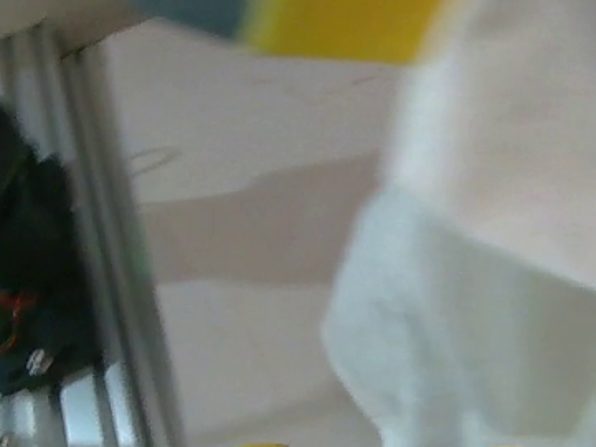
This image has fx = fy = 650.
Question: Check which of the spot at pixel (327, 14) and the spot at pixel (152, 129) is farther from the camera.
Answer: That would be the spot at pixel (152, 129).

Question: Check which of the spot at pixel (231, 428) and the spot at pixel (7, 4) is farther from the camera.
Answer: That would be the spot at pixel (7, 4).

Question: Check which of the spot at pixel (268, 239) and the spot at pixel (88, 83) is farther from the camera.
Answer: That would be the spot at pixel (88, 83).

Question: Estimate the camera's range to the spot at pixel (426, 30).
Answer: The camera is 10.2 cm from the spot at pixel (426, 30).

